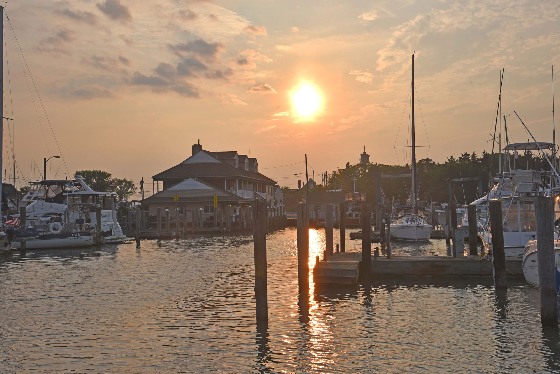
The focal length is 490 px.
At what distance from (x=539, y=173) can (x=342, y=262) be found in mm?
10082

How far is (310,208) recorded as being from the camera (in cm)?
7994

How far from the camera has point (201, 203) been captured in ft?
181

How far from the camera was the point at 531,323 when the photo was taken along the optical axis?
1265cm

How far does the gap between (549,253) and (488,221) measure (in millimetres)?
15180

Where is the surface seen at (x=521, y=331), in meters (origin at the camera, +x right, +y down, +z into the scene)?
(5.89, 3.51, 12.03)

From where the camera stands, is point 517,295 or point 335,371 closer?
point 335,371

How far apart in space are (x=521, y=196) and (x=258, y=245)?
1350 cm

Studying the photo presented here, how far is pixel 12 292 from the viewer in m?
18.5

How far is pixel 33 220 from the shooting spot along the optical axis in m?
37.8

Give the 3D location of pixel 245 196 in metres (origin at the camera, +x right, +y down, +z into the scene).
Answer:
(-4.46, 1.17, 63.97)

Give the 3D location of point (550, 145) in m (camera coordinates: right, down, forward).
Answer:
(12.02, -1.85, 21.91)

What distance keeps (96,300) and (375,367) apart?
1061 centimetres

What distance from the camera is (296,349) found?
36.2 feet

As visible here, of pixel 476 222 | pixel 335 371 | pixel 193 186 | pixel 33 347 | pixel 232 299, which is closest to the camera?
pixel 335 371

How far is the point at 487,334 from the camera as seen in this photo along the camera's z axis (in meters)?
11.8

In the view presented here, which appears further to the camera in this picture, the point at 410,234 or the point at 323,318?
the point at 410,234

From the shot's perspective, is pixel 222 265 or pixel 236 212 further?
pixel 236 212

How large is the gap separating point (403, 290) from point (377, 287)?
0.95 m

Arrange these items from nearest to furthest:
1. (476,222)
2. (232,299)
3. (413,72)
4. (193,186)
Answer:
(232,299)
(476,222)
(413,72)
(193,186)

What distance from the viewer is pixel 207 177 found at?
6169 centimetres

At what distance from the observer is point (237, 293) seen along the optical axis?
57.4 feet

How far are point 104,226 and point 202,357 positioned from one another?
31185 mm
